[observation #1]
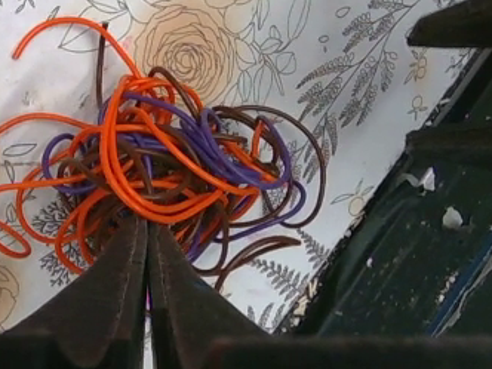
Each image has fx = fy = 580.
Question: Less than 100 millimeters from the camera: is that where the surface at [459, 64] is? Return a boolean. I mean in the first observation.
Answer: false

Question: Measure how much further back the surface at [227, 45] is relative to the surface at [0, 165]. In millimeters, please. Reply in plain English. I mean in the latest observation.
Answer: Measured from the camera, the surface at [227, 45] sits behind the surface at [0, 165] by 33 millimeters.

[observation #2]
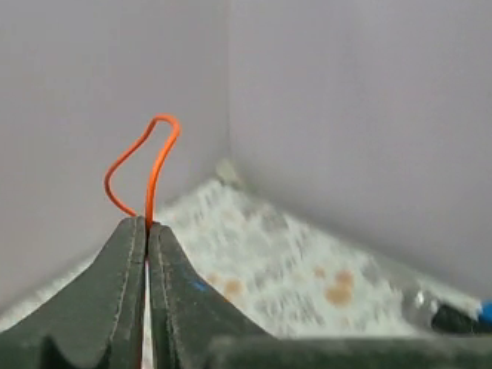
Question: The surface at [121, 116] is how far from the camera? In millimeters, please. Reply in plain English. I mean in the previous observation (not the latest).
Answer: The surface at [121, 116] has a depth from the camera of 166 millimeters.

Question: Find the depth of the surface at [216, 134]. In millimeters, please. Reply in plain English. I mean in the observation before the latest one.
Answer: Measured from the camera, the surface at [216, 134] is 185 millimeters away.

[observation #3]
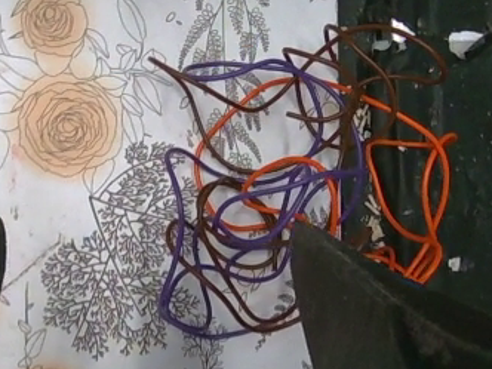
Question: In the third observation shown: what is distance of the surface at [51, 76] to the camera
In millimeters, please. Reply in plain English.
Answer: From where the picture was taken, the surface at [51, 76] is about 216 millimeters away.

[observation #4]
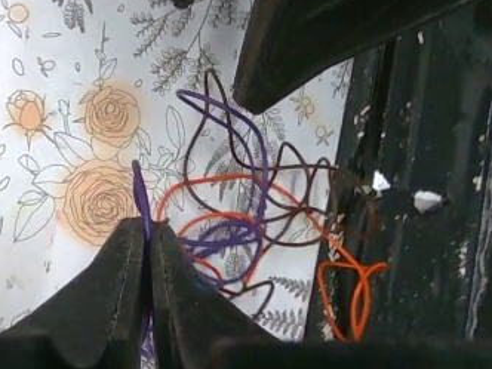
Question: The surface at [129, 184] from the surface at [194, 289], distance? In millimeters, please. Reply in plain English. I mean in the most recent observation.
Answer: As the crow flies, the surface at [129, 184] to the surface at [194, 289] is 179 millimeters.

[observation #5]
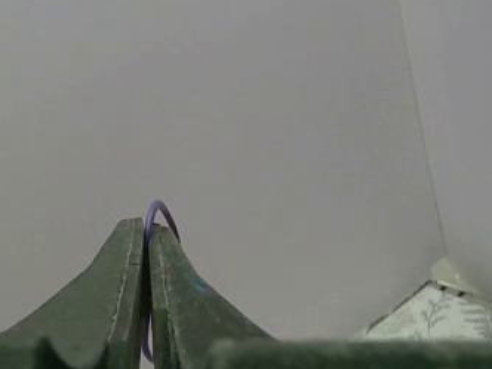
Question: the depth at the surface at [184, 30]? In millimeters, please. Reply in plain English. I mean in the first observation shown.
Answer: The distance from the camera to the surface at [184, 30] comes out to 196 millimeters.

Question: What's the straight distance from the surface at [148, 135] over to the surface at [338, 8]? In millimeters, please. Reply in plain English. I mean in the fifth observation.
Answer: The distance separating the surface at [148, 135] and the surface at [338, 8] is roughly 309 millimeters.

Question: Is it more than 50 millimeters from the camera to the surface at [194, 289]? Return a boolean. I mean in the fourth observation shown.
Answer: true

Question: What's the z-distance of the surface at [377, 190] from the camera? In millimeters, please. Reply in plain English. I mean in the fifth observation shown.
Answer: The range from the camera to the surface at [377, 190] is 859 millimeters.

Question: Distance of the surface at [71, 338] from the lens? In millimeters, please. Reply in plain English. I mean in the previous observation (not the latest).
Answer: The z-distance from the camera to the surface at [71, 338] is 73 millimeters.

